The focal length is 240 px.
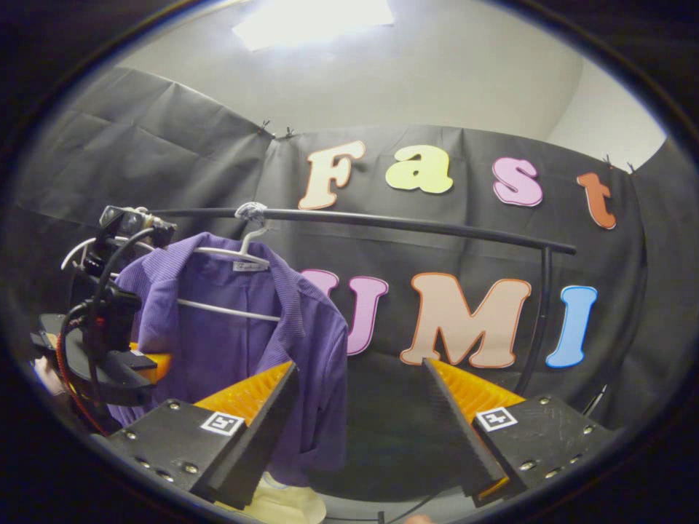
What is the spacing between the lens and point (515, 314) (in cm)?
51.7

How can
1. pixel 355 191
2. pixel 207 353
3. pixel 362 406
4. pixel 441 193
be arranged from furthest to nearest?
pixel 355 191
pixel 441 193
pixel 362 406
pixel 207 353

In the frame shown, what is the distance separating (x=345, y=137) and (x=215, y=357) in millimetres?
1051

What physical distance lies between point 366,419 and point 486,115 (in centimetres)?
145.6

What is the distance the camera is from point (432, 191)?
0.71 m

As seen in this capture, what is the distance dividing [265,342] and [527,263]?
0.70 meters

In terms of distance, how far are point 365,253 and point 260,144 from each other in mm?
861

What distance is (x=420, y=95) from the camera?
79.4 centimetres

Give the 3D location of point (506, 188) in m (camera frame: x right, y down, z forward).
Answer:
(0.549, -0.299, 0.647)

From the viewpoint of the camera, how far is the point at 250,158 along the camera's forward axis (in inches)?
35.59

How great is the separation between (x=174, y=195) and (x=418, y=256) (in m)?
0.82

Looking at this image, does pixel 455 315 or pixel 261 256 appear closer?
pixel 261 256

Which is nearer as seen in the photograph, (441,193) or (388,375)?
(388,375)

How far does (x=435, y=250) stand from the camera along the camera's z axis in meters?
0.63

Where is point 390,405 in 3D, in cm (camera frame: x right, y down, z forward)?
(11.4, 46.6, 54.3)

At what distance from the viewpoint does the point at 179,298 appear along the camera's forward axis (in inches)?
9.76

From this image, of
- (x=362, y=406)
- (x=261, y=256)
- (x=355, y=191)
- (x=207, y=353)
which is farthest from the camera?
(x=355, y=191)

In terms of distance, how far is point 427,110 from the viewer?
825 mm

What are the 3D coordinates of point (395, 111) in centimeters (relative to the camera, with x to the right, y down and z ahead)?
(20.7, -81.8, 87.8)

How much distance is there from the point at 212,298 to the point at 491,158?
1.00 meters

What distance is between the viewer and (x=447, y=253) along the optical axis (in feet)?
2.02

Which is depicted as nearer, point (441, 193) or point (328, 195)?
point (441, 193)

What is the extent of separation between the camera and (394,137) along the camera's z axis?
0.84 m
